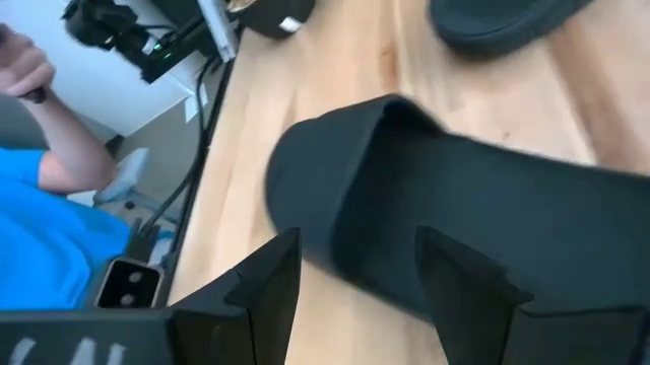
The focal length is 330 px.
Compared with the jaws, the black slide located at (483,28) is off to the right.
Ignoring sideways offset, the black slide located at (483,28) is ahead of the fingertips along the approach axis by 112 millimeters.
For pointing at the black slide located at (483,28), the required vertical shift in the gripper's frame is up.
